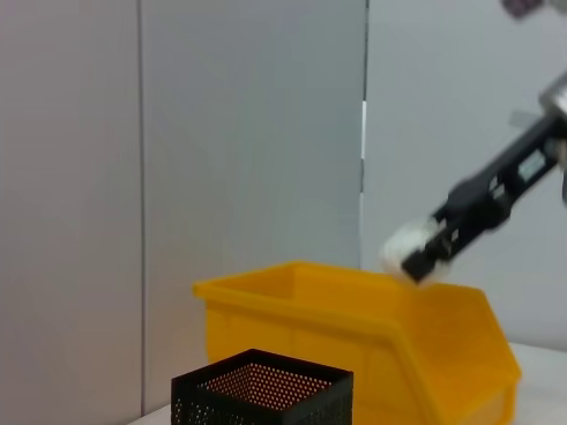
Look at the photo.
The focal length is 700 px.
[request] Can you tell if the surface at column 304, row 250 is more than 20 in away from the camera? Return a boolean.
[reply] true
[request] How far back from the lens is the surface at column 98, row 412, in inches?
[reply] around 22.0 in
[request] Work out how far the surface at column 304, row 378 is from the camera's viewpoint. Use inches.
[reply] around 16.0 in
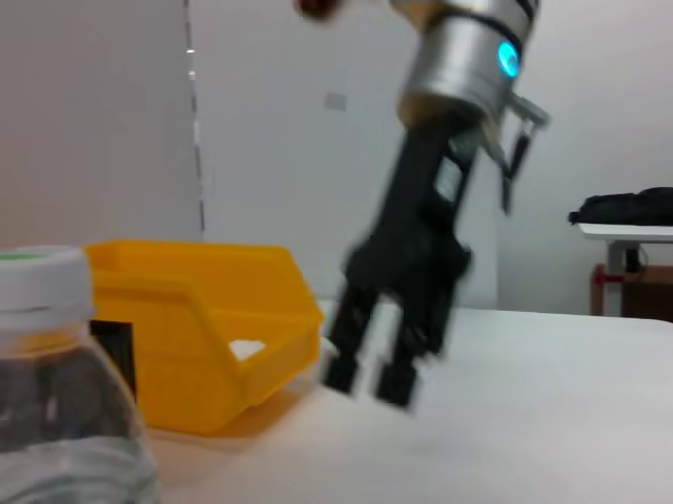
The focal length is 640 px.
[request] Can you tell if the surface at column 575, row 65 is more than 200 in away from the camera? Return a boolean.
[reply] false
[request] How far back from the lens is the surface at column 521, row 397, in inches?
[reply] around 20.9 in
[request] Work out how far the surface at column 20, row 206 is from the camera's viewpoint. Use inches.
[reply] around 23.4 in
